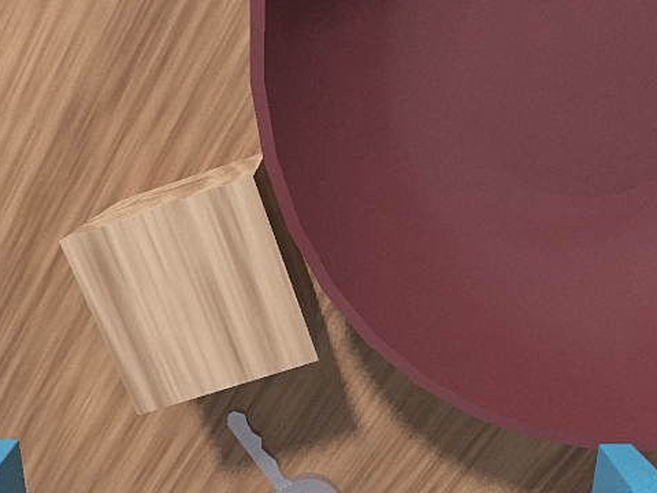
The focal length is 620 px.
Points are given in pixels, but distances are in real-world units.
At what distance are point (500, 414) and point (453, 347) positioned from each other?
0.020 m

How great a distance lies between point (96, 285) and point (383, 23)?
0.099m

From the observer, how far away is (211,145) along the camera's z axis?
18.6 cm

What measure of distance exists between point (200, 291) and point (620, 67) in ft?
0.435

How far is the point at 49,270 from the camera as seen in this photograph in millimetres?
194

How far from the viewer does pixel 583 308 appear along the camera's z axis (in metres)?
0.183

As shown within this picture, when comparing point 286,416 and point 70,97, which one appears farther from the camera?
point 286,416

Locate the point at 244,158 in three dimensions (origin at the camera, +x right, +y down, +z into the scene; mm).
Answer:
(-25, -27, 187)

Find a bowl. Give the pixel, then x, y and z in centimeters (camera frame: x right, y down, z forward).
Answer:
[526, 201], at (5.9, -1.3, 18.8)

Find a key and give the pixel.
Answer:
(271, 460)

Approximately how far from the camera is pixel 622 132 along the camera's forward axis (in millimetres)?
185

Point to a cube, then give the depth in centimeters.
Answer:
[197, 285], 14.7 centimeters

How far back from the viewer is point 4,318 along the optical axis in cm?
19.8

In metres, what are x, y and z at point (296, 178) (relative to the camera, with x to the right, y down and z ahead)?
(-0.007, -0.015, 0.142)

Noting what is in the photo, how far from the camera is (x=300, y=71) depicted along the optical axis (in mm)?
146

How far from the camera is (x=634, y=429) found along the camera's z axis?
160mm

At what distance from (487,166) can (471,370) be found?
0.061m

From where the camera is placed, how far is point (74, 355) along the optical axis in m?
0.202
